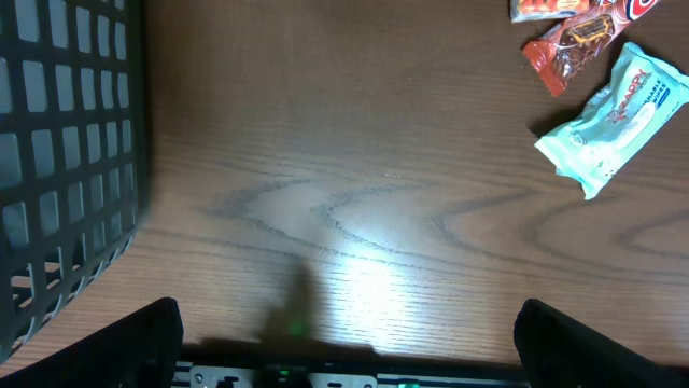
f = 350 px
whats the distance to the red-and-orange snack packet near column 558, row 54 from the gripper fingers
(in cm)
30.9
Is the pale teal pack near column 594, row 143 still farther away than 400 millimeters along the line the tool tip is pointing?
no
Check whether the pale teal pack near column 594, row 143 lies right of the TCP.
yes
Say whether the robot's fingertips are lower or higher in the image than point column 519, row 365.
higher
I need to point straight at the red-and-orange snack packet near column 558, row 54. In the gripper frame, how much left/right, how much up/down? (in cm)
18.0 right and 5.0 up
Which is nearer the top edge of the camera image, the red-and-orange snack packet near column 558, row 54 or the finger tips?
the red-and-orange snack packet near column 558, row 54
